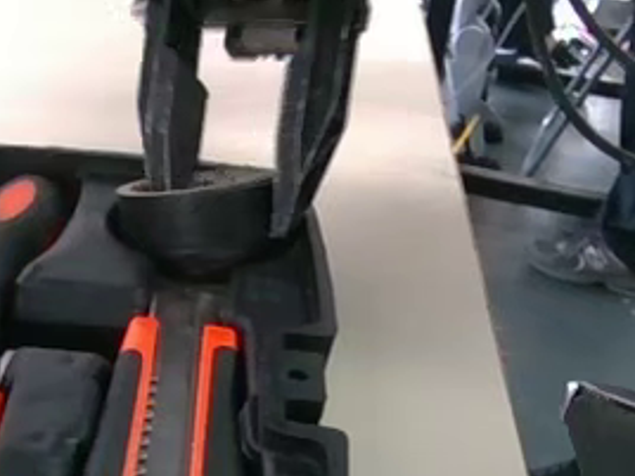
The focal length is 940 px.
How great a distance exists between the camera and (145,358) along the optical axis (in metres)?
0.22

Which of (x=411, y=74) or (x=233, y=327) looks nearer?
(x=233, y=327)

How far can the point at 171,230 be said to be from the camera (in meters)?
0.27

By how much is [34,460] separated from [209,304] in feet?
0.26

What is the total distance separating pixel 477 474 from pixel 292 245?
0.08m

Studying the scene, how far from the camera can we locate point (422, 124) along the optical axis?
0.47m

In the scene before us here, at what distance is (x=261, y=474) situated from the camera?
183 mm

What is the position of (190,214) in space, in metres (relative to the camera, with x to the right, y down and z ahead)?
(-0.036, -0.006, 0.264)

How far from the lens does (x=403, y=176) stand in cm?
40.4

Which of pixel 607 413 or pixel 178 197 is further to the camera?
pixel 178 197

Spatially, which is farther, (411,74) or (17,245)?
(411,74)

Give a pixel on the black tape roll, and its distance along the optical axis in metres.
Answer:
[216, 226], 0.265 metres

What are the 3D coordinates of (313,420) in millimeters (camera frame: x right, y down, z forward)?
(-1, 40, 202)

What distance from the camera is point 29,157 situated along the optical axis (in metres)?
0.30

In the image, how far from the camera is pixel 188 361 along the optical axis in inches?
8.69

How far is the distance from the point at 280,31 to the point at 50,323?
11.9 cm

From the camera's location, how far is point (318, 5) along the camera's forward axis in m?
0.27

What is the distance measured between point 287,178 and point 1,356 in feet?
0.31
